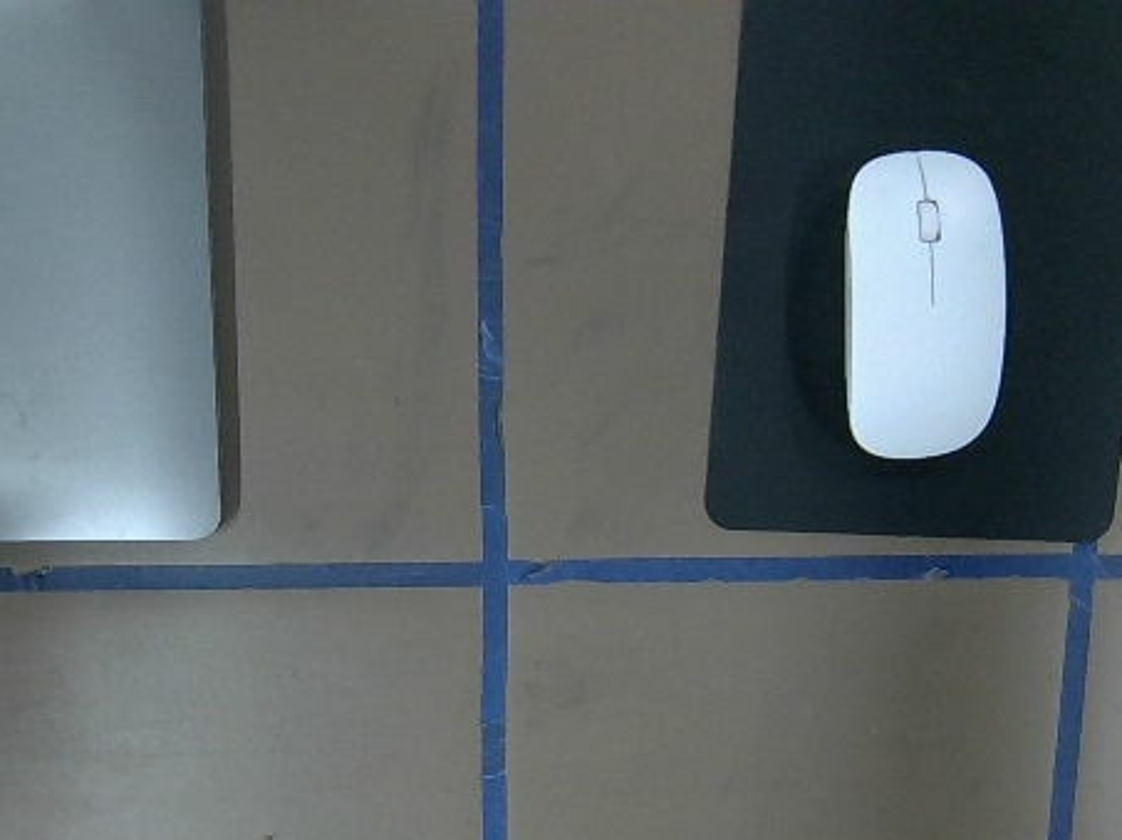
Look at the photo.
open gripper how much for the white mouse?
A: 5.9 cm
B: 3.1 cm
A
How far is the white mouse from where the picture was taken?
A: 73.7 cm
B: 23.4 cm
C: 13.2 cm
D: 41.5 cm
D
Figure out the length of the white mouse.
A: 21.1 cm
B: 40.0 cm
C: 11.1 cm
D: 5.9 cm
C
